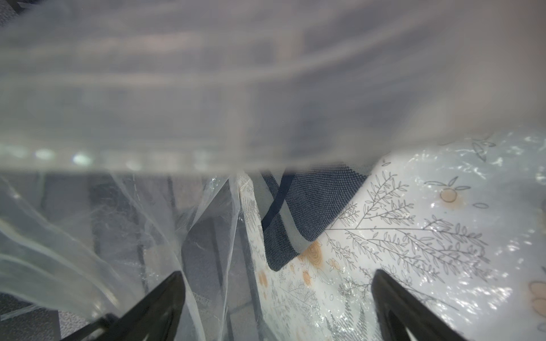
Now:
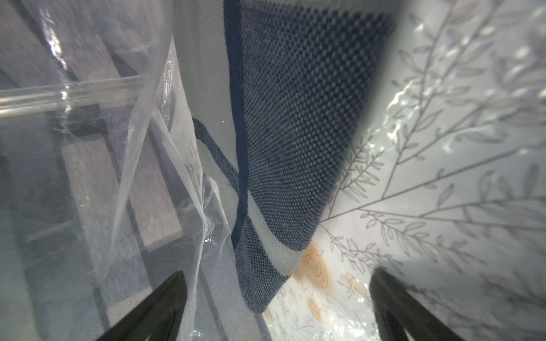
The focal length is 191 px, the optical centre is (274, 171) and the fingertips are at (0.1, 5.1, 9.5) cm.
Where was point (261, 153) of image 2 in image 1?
[302, 188]
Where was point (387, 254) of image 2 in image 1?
[353, 252]
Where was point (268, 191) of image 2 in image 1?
[300, 206]
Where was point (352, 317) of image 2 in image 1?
[329, 282]
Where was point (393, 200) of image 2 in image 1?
[359, 231]
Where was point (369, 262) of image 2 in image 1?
[344, 254]
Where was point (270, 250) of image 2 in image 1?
[292, 237]
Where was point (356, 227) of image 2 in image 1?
[342, 237]
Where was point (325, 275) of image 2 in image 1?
[319, 257]
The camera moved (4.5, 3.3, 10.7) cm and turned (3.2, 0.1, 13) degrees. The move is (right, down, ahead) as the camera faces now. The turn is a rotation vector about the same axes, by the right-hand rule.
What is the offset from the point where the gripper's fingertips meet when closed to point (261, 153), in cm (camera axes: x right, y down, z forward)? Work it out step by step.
Same point in image 1: (302, 188)
Lens distortion: small
Corrected for the turn = (302, 188) rotated by (-3.2, -0.1, -13) degrees = (306, 192)
Parallax in x = 306 − 261 = 45 px
Pixels from centre = 306 − 274 = 32 px
Depth = (focal length × move right − pixels from centre × move ahead) / parallax = (191 × 4.5 − 32 × 10.7) / 45 = (859.5 − 342.4) / 45 = 517.1 / 45 = 11.5 cm
Right of the camera = (x − centre x) × depth / focal length = (261 − 274) × 11.5 / 191 = -0.8 cm
Down from the camera = (y − centre y) × depth / focal length = (153 − 171) × 11.5 / 191 = -1.1 cm
From the fingertips = (right, down, depth) − fingertips = (-0.8, -1.1, 11.5) − (0.1, 5.1, 9.5) = (-0.9, -6.2, 2.0) cm
Between the fingers? no
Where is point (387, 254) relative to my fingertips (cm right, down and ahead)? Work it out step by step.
Same point in image 1: (353, 252)
Lens distortion: small, but non-square pixels can throw off triangulation
Depth by eye ≈ 8.6 cm
Right of the camera ≈ 5.1 cm
Down from the camera ≈ 3.5 cm
From the fingertips = (right, down, depth) − fingertips = (5.1, 3.5, 8.6) − (0.1, 5.1, 9.5) = (5.0, -1.6, -0.9) cm
Between the fingers? no
